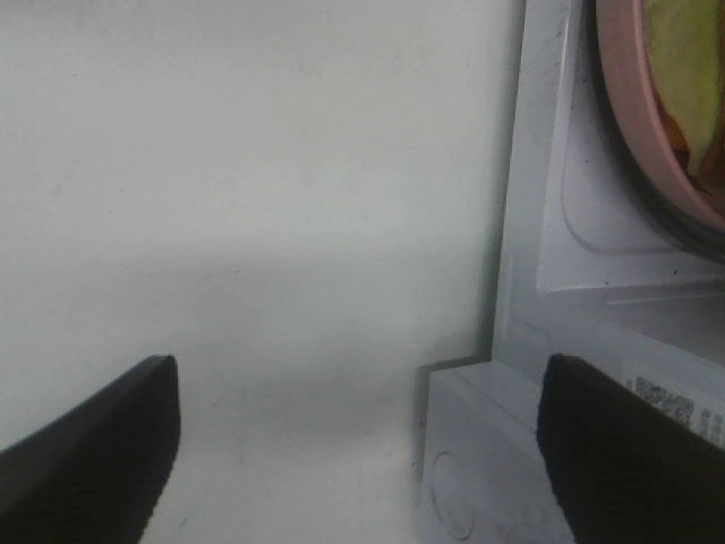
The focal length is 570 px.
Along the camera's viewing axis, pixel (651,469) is 83 mm out.
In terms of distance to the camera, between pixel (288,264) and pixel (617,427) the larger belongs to pixel (288,264).
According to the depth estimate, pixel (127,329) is 238 mm from the camera.
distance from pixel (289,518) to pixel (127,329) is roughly 125 mm
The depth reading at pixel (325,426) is 280 mm.
